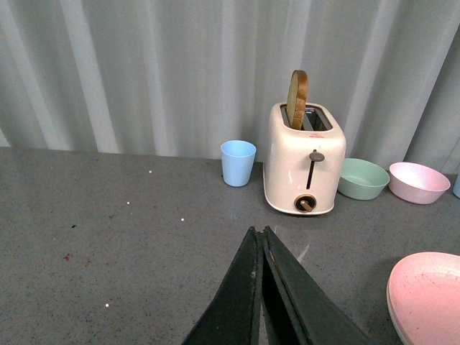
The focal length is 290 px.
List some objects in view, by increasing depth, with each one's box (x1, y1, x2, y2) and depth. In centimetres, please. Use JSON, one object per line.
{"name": "pink plate", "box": [387, 252, 460, 345], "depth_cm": 41.4}
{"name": "cream toaster", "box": [263, 103, 346, 216], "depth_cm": 49.6}
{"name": "bread slice", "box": [286, 70, 308, 130], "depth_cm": 52.4}
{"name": "blue cup", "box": [453, 173, 460, 198], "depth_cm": 65.5}
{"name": "blue cup", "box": [221, 140, 257, 187], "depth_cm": 67.5}
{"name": "pink bowl", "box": [389, 162, 451, 204], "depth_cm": 68.5}
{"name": "green bowl", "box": [338, 158, 390, 201], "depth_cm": 69.8}

